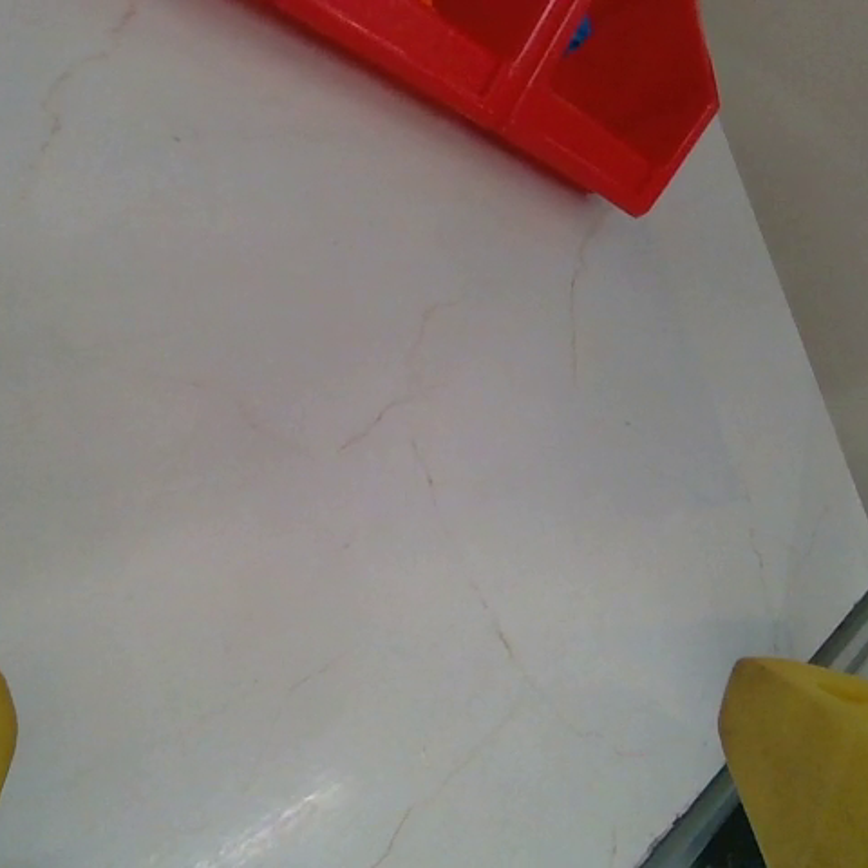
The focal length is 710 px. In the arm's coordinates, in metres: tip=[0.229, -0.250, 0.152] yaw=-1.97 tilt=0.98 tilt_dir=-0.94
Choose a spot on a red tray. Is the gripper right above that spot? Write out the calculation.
Red tray: at (487, 53)
Going straight down, the gripper lands at: (70, 692)
Error right in the picture ≈ 0.133 m
Error up in the picture ≈ 0.268 m
Picture right, in the arm's axes = (cos(yaw), sin(yaw)) = (cos(-1.97), sin(-1.97)) = (-0.389, -0.921)
Picture up, in the arm's axes = (-sin(yaw), cos(yaw)) = (0.921, -0.389)
Move = error right * picture right + error up * picture up = 0.133 * (-0.389, -0.921) + 0.268 * (0.921, -0.389) = (0.195, -0.227) m
Goal = tip + move = (0.229, -0.250) + (0.195, -0.227) = (0.424, -0.477) m
Distance to move = sqrt(0.195^2 + (-0.227)^2) = 0.299 m
Lined up (within 0.02 m)? 0.299 >= 0.02, so no
